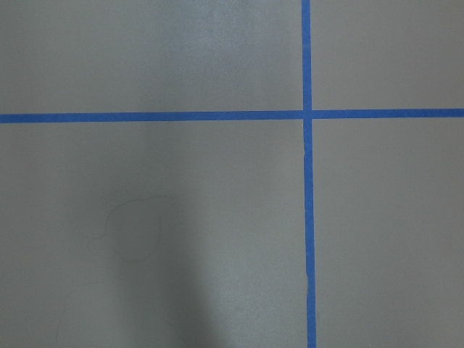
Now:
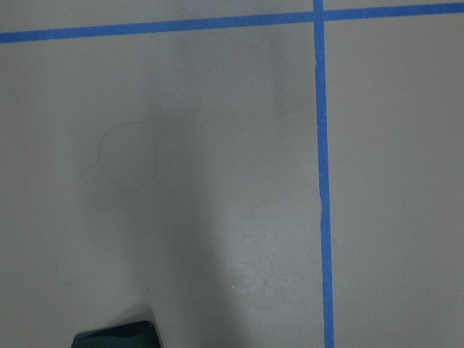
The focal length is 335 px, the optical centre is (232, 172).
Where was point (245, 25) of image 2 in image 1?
[243, 119]
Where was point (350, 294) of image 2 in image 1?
out of view
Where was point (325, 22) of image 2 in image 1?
[313, 120]
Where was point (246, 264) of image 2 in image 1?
[237, 335]
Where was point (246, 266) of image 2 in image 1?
[237, 337]
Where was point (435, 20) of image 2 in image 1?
[406, 122]
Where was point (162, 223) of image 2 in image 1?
[160, 294]
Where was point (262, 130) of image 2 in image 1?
[255, 210]
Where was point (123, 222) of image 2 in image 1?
[123, 292]
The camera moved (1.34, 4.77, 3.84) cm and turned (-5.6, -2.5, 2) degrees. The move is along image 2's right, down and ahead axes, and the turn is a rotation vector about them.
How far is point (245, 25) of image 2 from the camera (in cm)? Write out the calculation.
Match in image 1: (243, 119)
Lens distortion: small
With the camera's turn undone = (243, 119) rotated by (5.6, 2.5, -2) degrees = (256, 84)
Parallax in y = 84 - 25 = 59 px
Pixels from centre = 84 - 172 = -88 px
Depth = (focal length · move down - pixels from centre · move ahead) / parallax = (335 · 4.77 - (-88) · 3.84) / 59 = (1597.95 - (-337.92)) / 59 = 1935.87 / 59 = 32.8 cm
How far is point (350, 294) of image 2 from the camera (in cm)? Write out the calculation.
Match in image 1: out of view, so can't triangulate
Depth ≈ 34.7 cm
